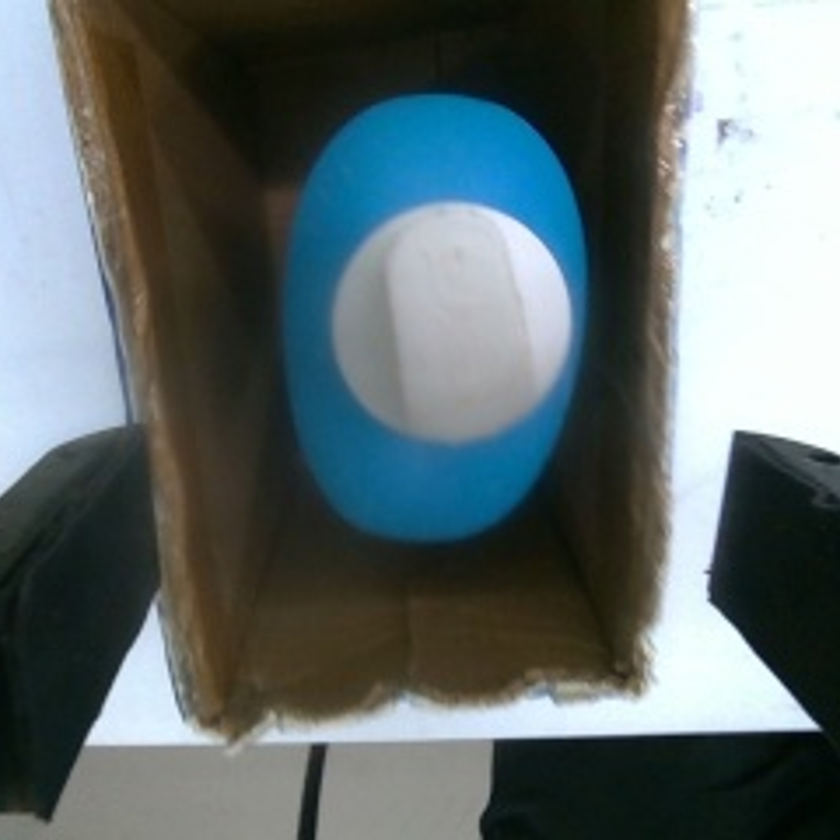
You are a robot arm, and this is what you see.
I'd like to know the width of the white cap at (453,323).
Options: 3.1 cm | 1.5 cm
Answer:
3.1 cm
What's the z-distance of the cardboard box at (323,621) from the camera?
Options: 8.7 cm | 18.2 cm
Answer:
18.2 cm
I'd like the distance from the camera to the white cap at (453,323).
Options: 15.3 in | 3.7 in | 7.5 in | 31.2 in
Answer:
3.7 in
